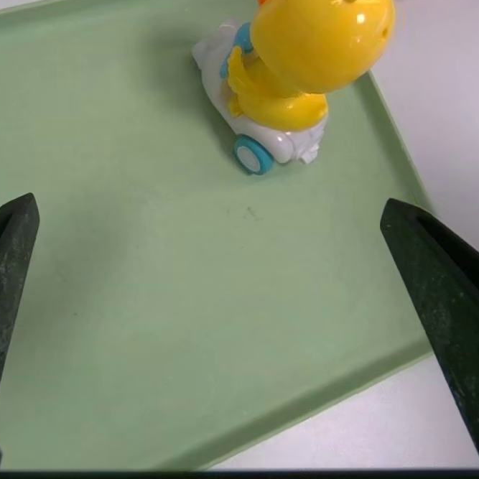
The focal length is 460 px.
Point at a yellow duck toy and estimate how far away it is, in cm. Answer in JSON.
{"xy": [308, 47], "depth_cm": 18.3}
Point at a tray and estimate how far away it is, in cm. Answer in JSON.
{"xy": [216, 309], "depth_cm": 25.8}
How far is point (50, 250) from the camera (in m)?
0.25
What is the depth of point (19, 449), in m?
0.23
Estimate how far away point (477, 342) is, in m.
0.08
